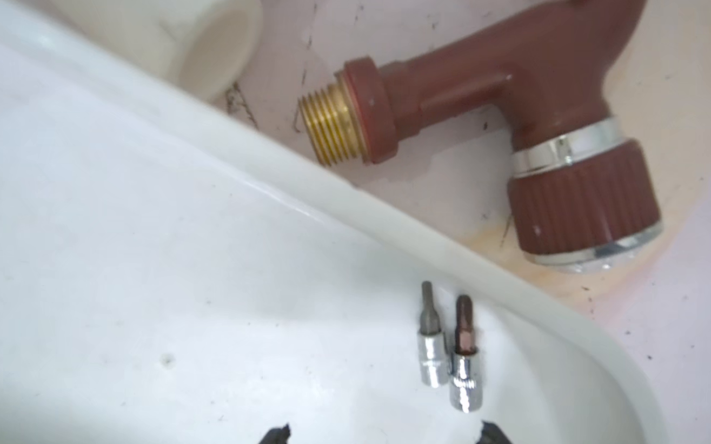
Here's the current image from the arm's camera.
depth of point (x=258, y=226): 4.8 in.
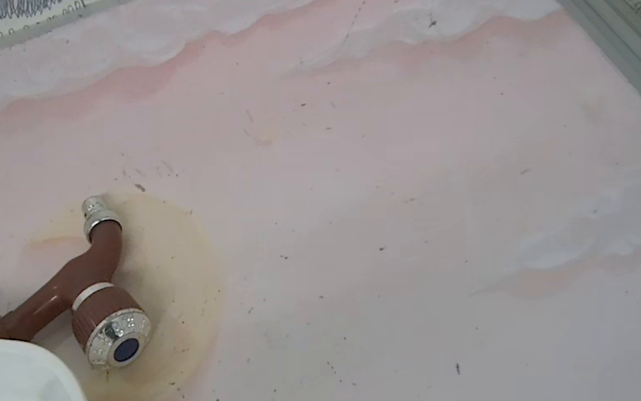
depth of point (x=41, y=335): 12.0 in.
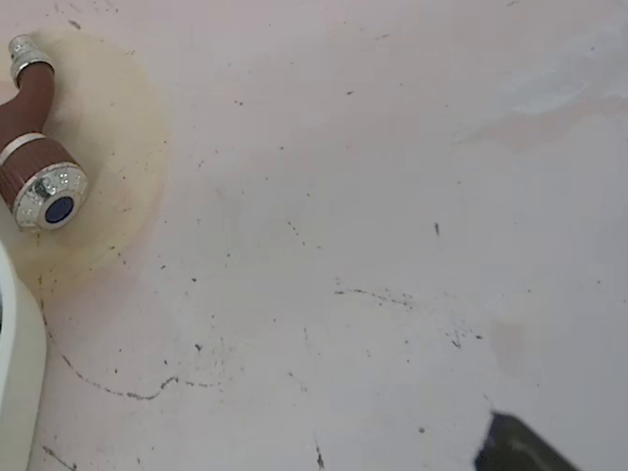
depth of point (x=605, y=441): 11.1 in.
